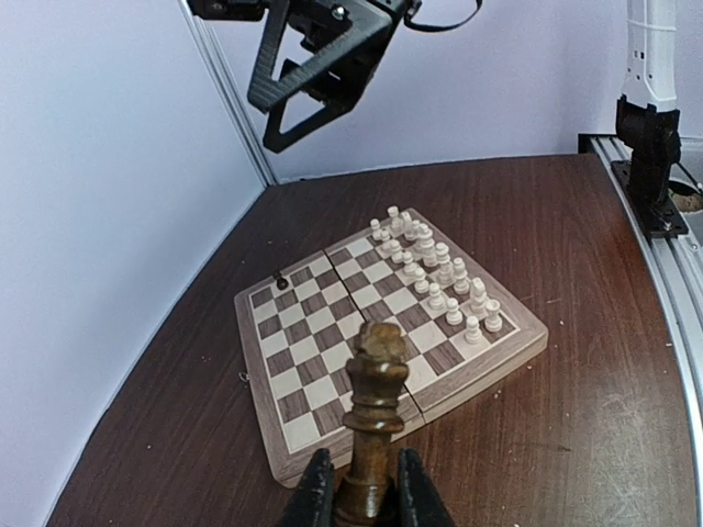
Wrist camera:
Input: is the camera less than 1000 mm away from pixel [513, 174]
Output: Yes
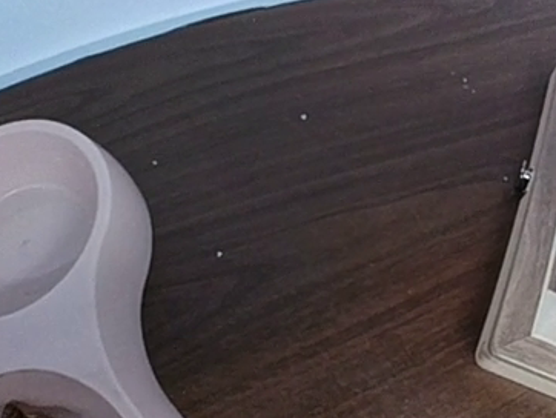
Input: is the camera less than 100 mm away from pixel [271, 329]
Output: No
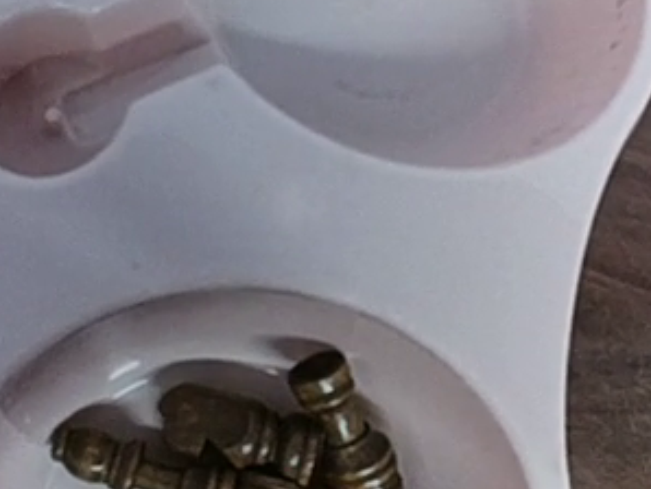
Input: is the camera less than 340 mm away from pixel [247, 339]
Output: Yes
